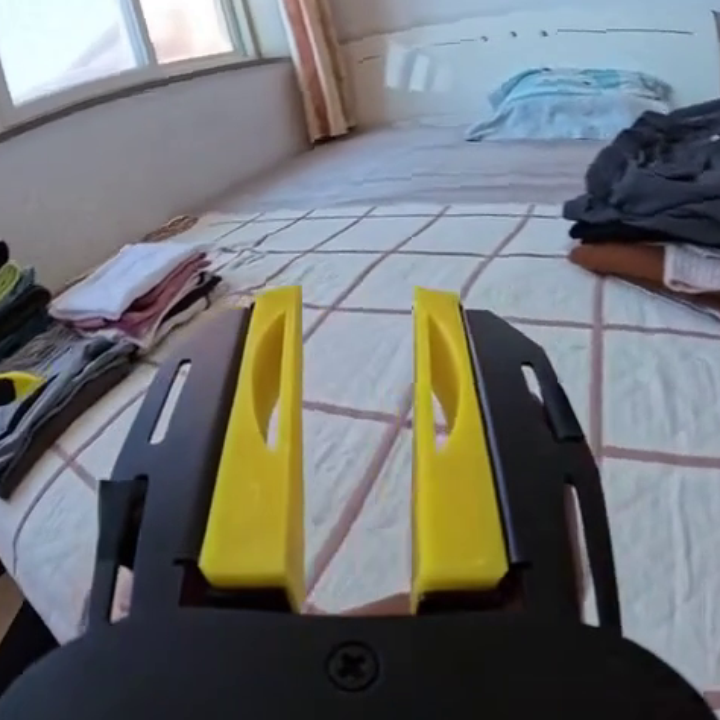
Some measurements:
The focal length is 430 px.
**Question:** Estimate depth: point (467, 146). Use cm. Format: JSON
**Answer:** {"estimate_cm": 143.3}

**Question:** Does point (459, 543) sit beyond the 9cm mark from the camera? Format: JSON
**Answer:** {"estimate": false}

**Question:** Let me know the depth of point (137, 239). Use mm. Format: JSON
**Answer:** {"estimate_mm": 1369}

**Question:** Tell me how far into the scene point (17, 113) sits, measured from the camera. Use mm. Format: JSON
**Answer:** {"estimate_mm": 1005}

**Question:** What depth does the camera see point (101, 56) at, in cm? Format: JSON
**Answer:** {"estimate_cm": 124.3}

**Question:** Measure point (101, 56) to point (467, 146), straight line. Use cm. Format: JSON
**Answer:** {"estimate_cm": 149.1}

